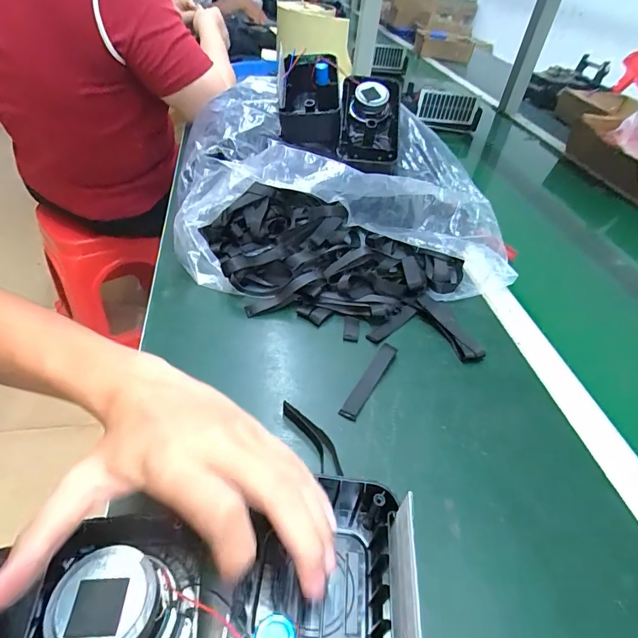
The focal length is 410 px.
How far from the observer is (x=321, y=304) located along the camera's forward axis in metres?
0.467

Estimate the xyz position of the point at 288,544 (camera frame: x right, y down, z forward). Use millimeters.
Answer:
(-15, 107, 195)

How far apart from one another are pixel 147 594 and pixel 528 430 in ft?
1.056

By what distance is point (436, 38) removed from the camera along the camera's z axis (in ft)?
5.798

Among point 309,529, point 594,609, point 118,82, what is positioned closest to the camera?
point 309,529

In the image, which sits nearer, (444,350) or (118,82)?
(444,350)

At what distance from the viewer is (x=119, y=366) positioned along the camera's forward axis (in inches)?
10.95

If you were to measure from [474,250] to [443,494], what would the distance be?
0.321m

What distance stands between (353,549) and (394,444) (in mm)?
96

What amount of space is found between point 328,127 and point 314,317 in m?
0.366

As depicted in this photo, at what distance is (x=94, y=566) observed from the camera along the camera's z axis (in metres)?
0.225

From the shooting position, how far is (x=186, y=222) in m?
0.490

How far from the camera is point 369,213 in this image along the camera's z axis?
0.540m

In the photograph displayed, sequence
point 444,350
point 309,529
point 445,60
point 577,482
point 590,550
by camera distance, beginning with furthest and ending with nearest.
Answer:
point 445,60, point 444,350, point 577,482, point 590,550, point 309,529

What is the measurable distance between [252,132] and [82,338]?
46.3cm

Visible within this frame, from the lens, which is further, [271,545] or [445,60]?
[445,60]

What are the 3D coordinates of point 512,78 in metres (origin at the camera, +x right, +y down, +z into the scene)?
(0.593, -0.736, 1.252)

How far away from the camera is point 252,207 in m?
0.546

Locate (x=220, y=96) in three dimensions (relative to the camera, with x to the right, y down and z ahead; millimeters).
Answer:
(-173, -389, 714)

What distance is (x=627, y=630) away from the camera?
26.2 cm

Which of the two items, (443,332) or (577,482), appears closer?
(577,482)

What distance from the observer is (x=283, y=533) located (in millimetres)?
195

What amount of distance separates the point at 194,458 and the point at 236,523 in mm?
39
